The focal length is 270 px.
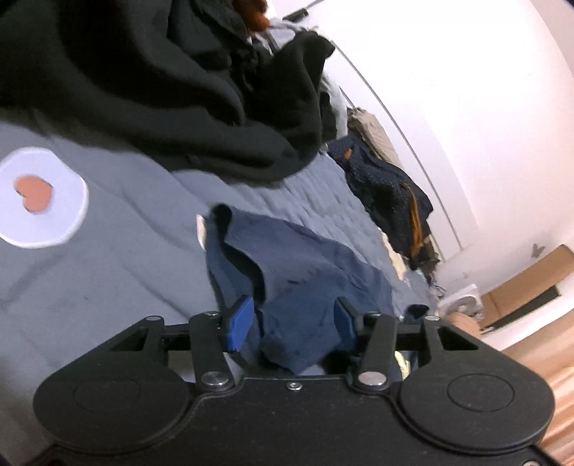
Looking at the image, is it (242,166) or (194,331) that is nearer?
(194,331)

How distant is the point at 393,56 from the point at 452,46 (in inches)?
18.36

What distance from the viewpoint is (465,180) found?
1574 mm

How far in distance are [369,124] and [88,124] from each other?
1.326 m

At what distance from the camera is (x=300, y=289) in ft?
0.708

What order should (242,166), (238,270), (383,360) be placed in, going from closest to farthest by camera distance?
1. (383,360)
2. (238,270)
3. (242,166)

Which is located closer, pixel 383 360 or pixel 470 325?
pixel 383 360

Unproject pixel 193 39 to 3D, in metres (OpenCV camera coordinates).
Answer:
(-0.101, -0.196, 0.199)

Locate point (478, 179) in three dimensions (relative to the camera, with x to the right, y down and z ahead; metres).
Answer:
(1.318, -0.401, 1.549)

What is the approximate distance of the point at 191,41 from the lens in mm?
198

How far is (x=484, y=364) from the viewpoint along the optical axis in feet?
0.178

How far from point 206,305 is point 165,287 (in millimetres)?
32

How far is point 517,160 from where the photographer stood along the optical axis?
1410mm

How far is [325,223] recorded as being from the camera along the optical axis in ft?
1.403

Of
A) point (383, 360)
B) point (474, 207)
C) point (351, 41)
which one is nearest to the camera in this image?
point (383, 360)

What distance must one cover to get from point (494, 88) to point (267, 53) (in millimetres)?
1864

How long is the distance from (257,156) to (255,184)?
39 mm

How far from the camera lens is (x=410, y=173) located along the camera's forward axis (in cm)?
160.6

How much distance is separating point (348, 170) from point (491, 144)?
143.4 centimetres

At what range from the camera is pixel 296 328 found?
188 millimetres

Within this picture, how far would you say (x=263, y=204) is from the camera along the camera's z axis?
29.3cm

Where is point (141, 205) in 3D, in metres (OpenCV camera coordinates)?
(-0.103, -0.020, 0.159)
